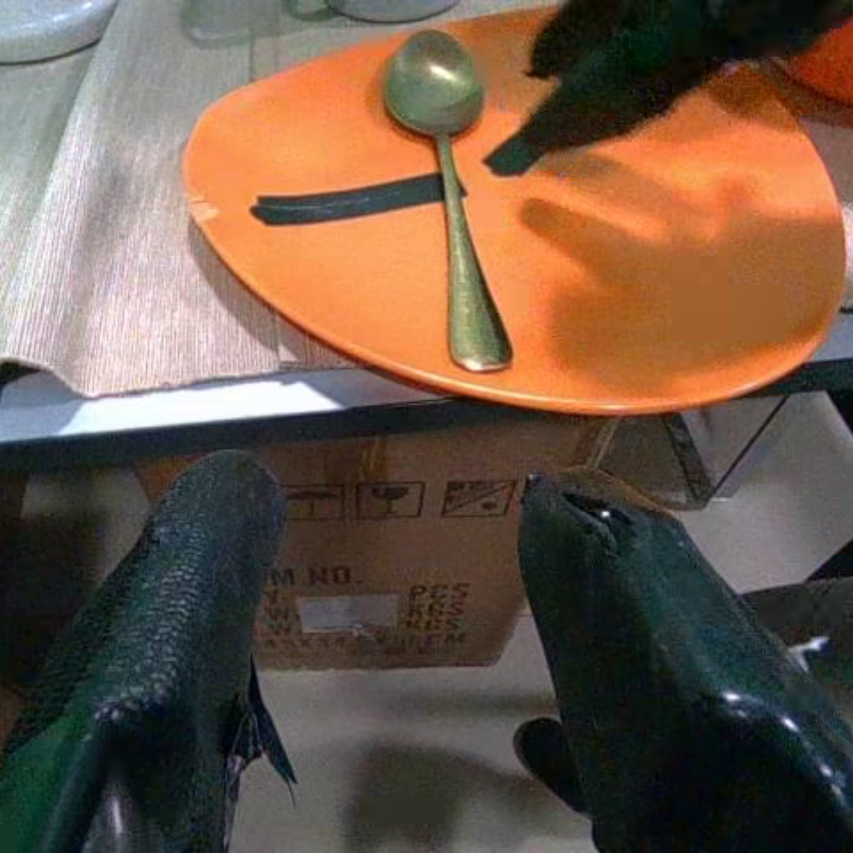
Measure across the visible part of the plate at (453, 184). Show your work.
Physical size ~ 22.9 cm
Opposite edges: (208, 106), (835, 308)
Size in the image = sqrt((835 - 208)**2 + (308 - 106)**2) = 659 px
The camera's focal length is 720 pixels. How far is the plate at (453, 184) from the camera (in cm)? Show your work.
Distance from the camera = focal length * physical size / size in the image = 720 * 22.9 / 659 = 25.0 cm
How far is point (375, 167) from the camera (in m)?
0.274
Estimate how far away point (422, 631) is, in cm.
77.5
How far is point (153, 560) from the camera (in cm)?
7.0
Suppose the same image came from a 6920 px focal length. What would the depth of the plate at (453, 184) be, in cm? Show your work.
Distance from the camera = focal length * physical size / size in the image = 6920 * 22.9 / 659 = 240.5 cm
